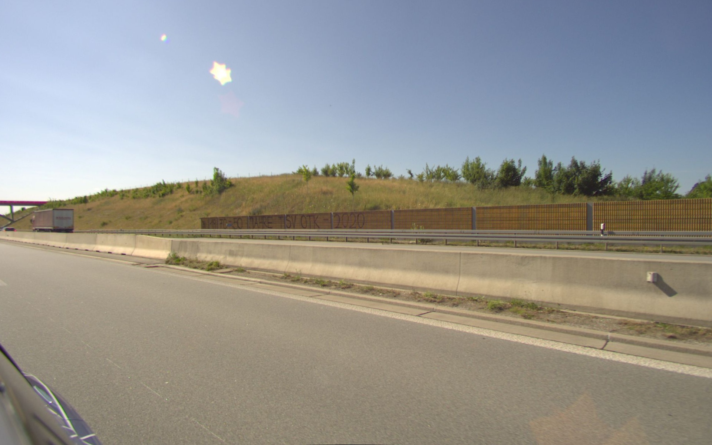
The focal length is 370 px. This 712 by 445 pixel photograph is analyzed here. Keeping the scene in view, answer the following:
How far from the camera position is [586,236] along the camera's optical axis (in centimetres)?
1723

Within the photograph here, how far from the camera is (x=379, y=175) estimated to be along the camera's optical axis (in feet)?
193

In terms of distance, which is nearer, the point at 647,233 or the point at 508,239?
the point at 647,233

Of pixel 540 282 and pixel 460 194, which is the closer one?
pixel 540 282

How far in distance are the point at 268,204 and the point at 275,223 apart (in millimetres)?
15017

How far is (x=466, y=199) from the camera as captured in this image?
110ft

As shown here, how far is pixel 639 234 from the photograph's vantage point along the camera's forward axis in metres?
17.3

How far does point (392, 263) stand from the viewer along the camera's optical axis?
8.15 m

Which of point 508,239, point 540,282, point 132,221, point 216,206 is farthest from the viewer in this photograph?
point 132,221

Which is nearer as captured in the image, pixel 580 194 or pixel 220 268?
pixel 220 268

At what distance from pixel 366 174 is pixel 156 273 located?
4709cm

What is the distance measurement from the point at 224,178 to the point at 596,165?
56238mm

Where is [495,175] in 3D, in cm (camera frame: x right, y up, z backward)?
(1742, 538, -4446)

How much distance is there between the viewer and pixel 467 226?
898 inches

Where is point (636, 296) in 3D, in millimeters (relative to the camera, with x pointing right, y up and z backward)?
(4136, -1057, -5353)

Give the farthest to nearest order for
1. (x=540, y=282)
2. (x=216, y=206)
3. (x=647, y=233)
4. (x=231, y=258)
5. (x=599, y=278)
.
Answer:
(x=216, y=206), (x=647, y=233), (x=231, y=258), (x=540, y=282), (x=599, y=278)

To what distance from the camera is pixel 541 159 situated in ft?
137

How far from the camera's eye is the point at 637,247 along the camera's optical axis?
17037 millimetres

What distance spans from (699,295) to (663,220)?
1523 cm

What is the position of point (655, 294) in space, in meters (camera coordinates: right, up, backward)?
(4.29, -1.00, -5.20)

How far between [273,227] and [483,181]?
2387 centimetres

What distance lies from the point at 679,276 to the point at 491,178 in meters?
42.5

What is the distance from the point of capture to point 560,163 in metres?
42.0
